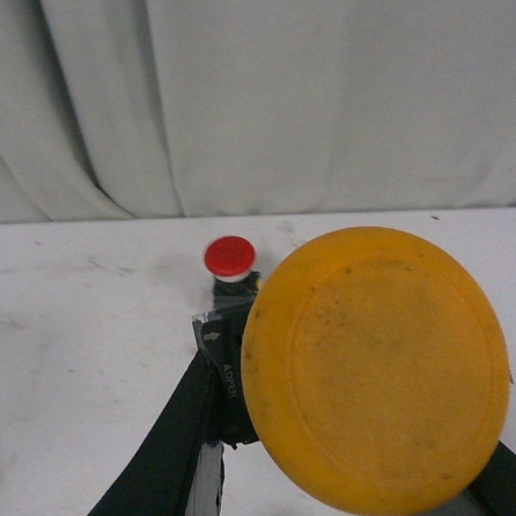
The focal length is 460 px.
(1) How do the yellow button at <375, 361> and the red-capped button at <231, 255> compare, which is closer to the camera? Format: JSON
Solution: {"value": "yellow button"}
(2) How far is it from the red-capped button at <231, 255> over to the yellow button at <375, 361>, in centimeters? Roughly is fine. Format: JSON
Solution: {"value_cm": 28}
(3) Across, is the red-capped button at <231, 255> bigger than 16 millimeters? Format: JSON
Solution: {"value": true}
